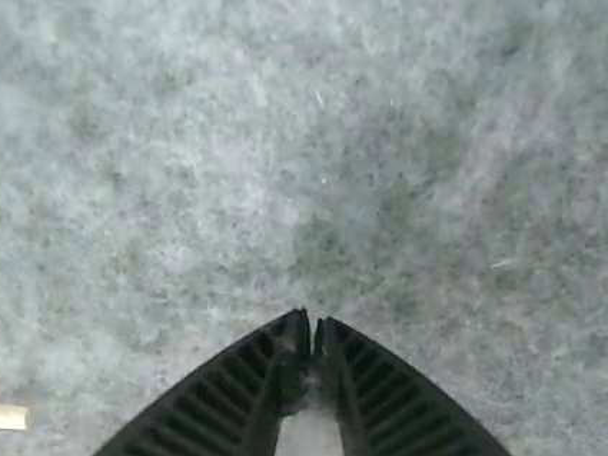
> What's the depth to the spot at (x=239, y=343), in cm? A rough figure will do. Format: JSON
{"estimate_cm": 11}
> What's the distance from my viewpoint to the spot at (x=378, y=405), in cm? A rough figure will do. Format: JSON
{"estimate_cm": 10}
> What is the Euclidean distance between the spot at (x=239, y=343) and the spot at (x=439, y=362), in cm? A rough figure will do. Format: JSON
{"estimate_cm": 4}
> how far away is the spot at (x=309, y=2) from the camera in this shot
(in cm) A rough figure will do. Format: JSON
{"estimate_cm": 12}
